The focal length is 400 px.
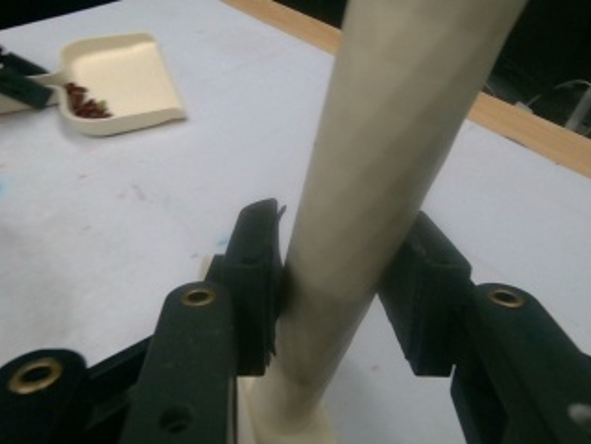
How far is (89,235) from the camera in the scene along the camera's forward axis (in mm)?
282

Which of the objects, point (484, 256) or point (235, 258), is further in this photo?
point (484, 256)

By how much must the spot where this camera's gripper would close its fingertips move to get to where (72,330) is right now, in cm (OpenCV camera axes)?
(-14.0, 5.7, 12.2)

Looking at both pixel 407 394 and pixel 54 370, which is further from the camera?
pixel 407 394

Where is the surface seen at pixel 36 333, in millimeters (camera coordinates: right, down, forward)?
(-151, 65, 232)

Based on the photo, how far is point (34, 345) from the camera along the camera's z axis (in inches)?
8.96

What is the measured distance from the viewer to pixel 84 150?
0.346m

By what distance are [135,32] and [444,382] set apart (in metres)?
0.482

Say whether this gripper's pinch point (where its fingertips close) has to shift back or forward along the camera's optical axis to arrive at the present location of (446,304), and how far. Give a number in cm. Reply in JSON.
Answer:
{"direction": "back", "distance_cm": 3.8}

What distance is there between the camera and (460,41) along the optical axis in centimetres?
5.4

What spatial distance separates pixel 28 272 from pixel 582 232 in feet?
1.278

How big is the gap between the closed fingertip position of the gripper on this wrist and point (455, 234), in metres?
0.209

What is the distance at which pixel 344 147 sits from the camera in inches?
2.66

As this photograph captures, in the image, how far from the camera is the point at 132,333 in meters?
0.234

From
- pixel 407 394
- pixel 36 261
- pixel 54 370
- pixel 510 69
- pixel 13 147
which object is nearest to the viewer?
pixel 54 370

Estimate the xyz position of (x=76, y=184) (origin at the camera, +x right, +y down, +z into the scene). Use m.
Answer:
(-0.173, -0.030, 0.318)

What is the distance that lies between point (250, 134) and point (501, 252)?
230 mm

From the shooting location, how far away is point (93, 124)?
1.138 ft

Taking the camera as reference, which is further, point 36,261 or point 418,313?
point 36,261

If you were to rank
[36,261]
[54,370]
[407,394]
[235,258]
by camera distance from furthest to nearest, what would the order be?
[36,261]
[407,394]
[235,258]
[54,370]

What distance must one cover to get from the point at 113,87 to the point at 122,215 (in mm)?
191

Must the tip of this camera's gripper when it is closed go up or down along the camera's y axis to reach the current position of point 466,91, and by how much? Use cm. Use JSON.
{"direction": "up", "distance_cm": 2.6}

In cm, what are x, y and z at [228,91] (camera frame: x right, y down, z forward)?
(-7.0, -13.6, 41.8)

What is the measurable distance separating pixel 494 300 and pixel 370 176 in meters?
0.030

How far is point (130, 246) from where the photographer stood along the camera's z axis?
0.907ft

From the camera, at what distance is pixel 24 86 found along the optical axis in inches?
14.16

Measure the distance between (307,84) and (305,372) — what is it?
1.210 feet
